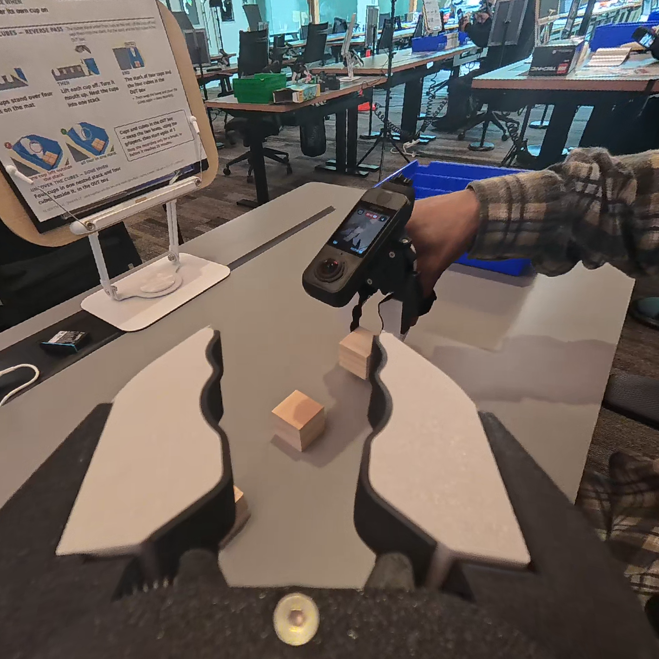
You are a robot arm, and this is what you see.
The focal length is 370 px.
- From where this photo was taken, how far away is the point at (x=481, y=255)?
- about 39.2 centimeters
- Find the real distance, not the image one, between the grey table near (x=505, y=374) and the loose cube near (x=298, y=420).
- about 26.4 centimeters
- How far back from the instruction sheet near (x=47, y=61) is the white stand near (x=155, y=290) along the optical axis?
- about 20.3 centimeters
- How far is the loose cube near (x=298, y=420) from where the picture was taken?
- about 36.3 centimeters
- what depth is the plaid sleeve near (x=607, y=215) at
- about 36.1 centimeters
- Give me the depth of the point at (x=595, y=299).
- about 58.9 centimeters
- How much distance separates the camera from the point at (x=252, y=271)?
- about 68.5 centimeters
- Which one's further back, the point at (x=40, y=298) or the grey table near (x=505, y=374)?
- the point at (x=40, y=298)
